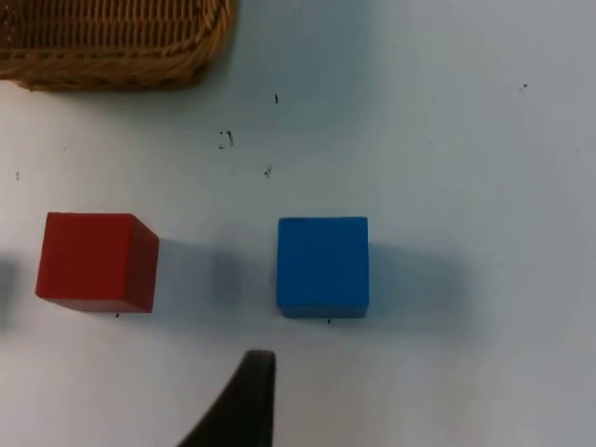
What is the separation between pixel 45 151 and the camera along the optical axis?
1.311ft

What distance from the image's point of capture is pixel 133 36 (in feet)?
1.372

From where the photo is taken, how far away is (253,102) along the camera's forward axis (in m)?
0.398

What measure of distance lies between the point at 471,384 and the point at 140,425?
0.649 feet

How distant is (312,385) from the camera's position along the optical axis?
341 mm

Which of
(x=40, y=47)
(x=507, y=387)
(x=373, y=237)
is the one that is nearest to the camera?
(x=507, y=387)

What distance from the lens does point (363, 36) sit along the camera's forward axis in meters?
0.407

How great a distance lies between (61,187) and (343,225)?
203 millimetres

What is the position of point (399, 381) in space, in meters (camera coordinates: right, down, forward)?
(0.061, 0.084, 0.338)

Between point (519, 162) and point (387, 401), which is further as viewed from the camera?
point (519, 162)

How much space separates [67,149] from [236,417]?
0.357 m

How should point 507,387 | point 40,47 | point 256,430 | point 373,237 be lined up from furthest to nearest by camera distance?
point 40,47 > point 373,237 > point 507,387 > point 256,430

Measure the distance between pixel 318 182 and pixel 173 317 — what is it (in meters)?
0.128

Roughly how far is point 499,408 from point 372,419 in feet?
0.241

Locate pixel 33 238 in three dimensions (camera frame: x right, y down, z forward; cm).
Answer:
(-17.6, -0.1, 38.1)

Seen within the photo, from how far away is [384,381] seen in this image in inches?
13.34

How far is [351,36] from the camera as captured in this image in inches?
16.06

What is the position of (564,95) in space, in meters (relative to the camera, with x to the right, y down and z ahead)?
(0.179, -0.097, 0.383)

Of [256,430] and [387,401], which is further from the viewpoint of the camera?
[387,401]

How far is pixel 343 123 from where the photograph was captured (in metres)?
0.389

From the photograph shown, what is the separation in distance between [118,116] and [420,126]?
210 mm

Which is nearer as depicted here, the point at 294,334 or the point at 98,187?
the point at 294,334

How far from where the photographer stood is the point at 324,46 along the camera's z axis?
40.8 cm
